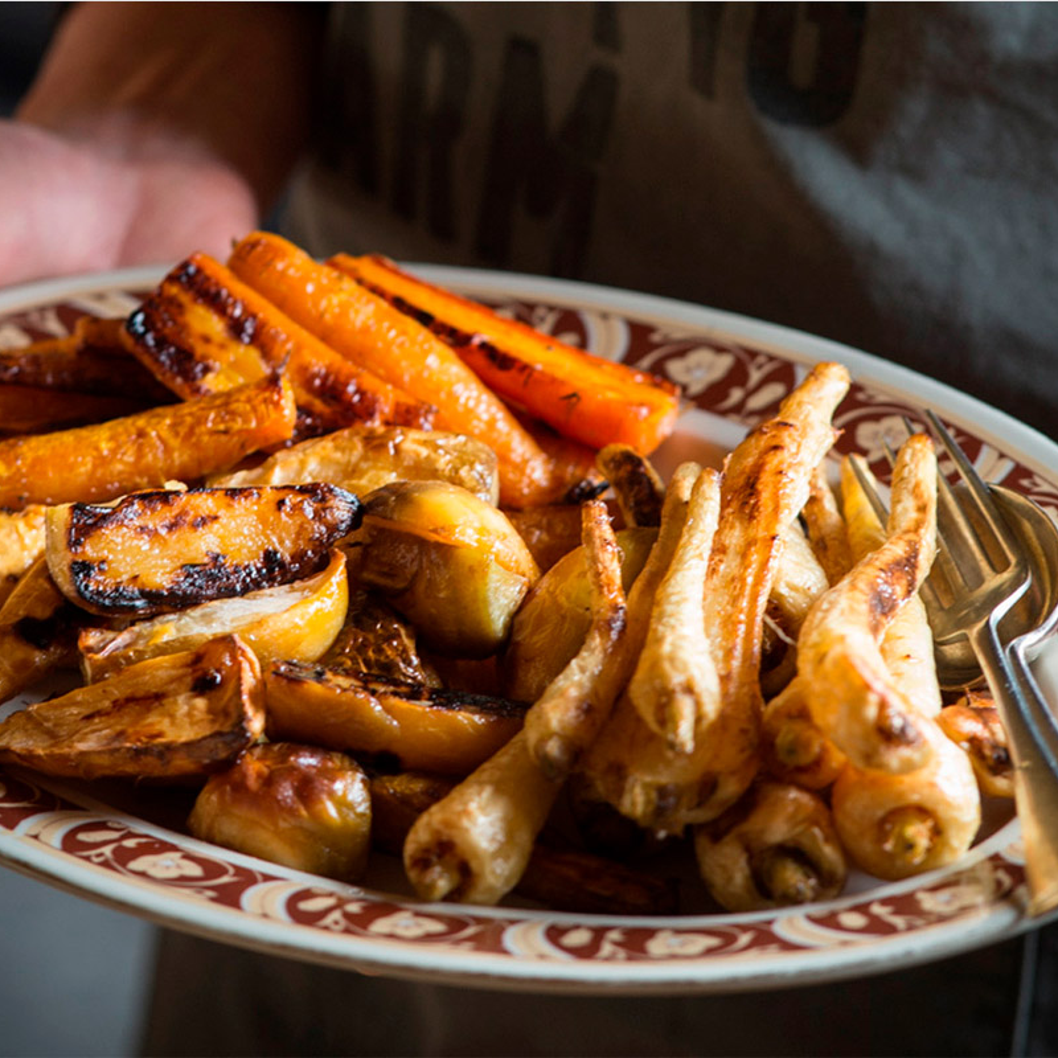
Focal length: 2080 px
how long is the browned potato wedge at 192,545 actually, not in the image
(Unit: meters) Leave out the unit.
0.068
Give me the depth of the browned potato wedge at 192,545. (Unit: meters) Leave out the unit.
0.460
Looking at this photo, what's the depth of the roasted root vegetable at 52,463 (meters)? Leave out the unit.
0.511
